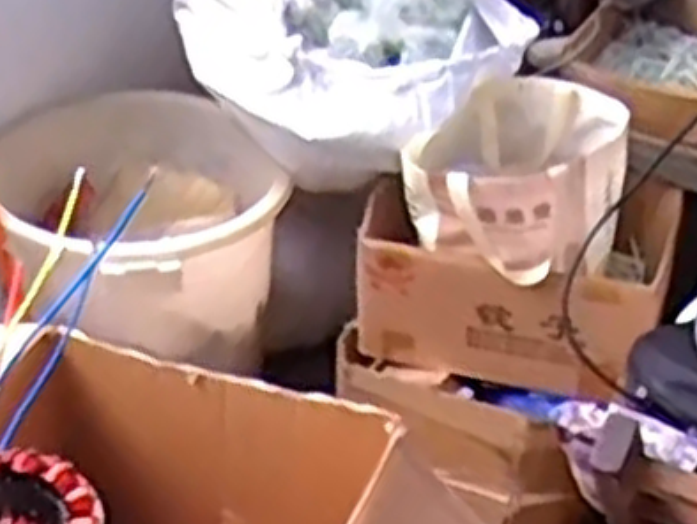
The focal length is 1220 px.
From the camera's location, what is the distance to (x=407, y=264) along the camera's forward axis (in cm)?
146.7

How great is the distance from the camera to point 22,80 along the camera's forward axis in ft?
5.852

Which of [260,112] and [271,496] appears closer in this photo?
[271,496]

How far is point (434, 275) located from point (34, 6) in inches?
28.22

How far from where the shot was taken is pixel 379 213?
148.4cm

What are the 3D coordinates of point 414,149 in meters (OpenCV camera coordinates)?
(0.079, -0.134, 1.448)

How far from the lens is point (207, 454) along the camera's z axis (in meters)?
1.273

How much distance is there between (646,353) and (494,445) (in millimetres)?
331

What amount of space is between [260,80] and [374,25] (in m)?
0.175

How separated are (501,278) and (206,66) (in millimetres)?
465

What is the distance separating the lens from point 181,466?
1296 mm

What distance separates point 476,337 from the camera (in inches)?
58.89

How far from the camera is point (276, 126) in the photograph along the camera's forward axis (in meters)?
1.516

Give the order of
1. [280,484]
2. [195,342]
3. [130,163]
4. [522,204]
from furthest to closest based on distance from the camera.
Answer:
[130,163] → [195,342] → [522,204] → [280,484]

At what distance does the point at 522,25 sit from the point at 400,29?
154 mm

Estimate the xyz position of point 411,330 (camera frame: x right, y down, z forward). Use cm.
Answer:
(7.8, 8.5, 151.2)

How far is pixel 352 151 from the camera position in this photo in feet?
4.937

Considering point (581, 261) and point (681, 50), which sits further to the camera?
point (681, 50)

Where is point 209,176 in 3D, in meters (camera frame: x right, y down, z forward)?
(-0.207, -0.128, 1.818)

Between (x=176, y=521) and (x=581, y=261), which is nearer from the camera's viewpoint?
(x=176, y=521)

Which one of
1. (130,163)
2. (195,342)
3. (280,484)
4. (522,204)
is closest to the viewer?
(280,484)

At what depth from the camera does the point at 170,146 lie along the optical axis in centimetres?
179.5

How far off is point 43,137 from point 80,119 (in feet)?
0.251
